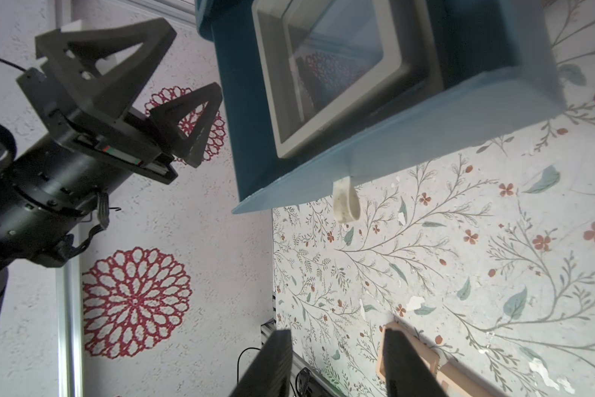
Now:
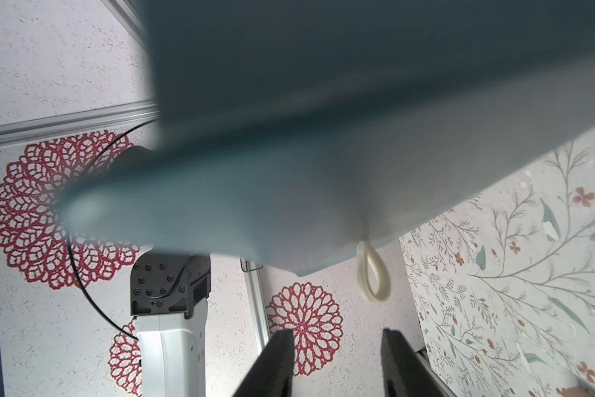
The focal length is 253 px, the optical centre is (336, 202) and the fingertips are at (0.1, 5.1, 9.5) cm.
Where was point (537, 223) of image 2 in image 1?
[395, 213]
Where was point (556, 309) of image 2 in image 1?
[392, 271]
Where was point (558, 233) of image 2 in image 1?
[405, 221]
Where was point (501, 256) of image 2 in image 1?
[365, 234]
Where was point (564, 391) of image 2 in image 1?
[384, 326]
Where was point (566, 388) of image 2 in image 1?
[386, 324]
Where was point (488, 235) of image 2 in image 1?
[359, 219]
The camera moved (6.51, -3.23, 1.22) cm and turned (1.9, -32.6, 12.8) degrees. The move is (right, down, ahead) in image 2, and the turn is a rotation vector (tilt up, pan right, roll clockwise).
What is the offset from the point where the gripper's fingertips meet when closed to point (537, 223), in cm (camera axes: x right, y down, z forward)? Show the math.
Match in image 1: (395, 213)
Lens distortion: small
With the camera's turn undone = (395, 213) rotated by (-1.9, 32.6, -12.8) degrees = (597, 188)
Parallax in x = 597 - 537 = 60 px
Pixels from centre = 597 - 336 = 261 px
Depth = (focal length · move right - pixels from centre · move ahead) / parallax = (253 · 6.51 - 261 · 1.22) / 60 = (1647.03 - 318.42) / 60 = 1328.61 / 60 = 22.1 cm
Right of the camera = (x - centre x) · depth / focal length = (537 - 336) · 22.1 / 253 = 17.6 cm
Down from the camera = (y - centre y) · depth / focal length = (223 - 202) · 22.1 / 253 = 1.8 cm
From the fingertips = (right, down, depth) - fingertips = (17.6, 1.8, 22.1) - (0.1, 5.1, 9.5) = (17.5, -3.3, 12.6) cm
Is that point where the fingertips would close? no
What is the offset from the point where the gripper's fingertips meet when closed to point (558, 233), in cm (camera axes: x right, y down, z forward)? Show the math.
Match in image 1: (405, 221)
Lens distortion: small
With the camera's turn undone = (405, 221) rotated by (-1.9, 32.6, -12.8) degrees = (620, 196)
Parallax in x = 620 - 558 = 62 px
Pixels from centre = 620 - 336 = 284 px
Depth = (focal length · move right - pixels from centre · move ahead) / parallax = (253 · 6.51 - 284 · 1.22) / 62 = (1647.03 - 346.48) / 62 = 1300.55 / 62 = 21.0 cm
Right of the camera = (x - centre x) · depth / focal length = (558 - 336) · 21.0 / 253 = 18.4 cm
Down from the camera = (y - centre y) · depth / focal length = (233 - 202) · 21.0 / 253 = 2.6 cm
From the fingertips = (right, down, depth) - fingertips = (18.4, 2.6, 21.0) - (0.1, 5.1, 9.5) = (18.3, -2.5, 11.5) cm
Is that point where the fingertips would close? no
